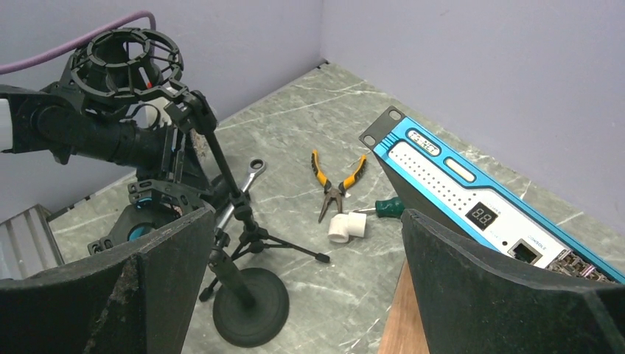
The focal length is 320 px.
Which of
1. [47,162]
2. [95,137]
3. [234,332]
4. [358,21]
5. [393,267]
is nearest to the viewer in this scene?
[95,137]

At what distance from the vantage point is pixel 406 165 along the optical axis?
0.869 feet

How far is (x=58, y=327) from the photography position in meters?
0.06

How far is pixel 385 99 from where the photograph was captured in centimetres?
73.9

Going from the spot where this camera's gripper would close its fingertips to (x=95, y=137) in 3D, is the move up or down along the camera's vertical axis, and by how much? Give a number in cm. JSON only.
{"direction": "up", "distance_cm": 5.7}

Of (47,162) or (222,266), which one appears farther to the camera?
(47,162)

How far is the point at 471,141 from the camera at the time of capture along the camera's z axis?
25.51 inches

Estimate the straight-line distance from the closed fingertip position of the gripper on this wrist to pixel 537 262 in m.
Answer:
0.17

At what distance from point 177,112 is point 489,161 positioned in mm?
572

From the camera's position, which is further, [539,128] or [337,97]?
[337,97]

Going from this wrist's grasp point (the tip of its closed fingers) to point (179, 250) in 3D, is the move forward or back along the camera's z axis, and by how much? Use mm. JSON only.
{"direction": "back", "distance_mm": 35}

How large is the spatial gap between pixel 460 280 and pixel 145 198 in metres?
0.33

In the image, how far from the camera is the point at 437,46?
0.59m

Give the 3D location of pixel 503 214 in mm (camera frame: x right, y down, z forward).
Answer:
(133, 28, 228)

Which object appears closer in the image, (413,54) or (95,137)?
(95,137)

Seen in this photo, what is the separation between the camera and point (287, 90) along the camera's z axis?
2.537ft

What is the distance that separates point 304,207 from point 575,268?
414 millimetres

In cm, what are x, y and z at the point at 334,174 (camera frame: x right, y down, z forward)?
(3.2, -0.2, 61.1)

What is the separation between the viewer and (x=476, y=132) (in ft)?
2.06

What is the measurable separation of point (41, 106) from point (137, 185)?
105 millimetres

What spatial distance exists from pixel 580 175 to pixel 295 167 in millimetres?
487

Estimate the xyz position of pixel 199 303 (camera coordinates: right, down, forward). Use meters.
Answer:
(-0.177, 0.190, 0.473)

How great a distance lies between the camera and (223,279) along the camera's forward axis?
1.145 feet

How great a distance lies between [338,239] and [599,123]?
1.376 feet

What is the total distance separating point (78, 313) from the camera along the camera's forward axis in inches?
2.64

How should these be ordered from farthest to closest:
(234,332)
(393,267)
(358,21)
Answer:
(358,21) > (393,267) > (234,332)

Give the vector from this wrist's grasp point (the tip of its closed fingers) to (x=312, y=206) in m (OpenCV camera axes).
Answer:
(-0.004, 0.036, 0.421)
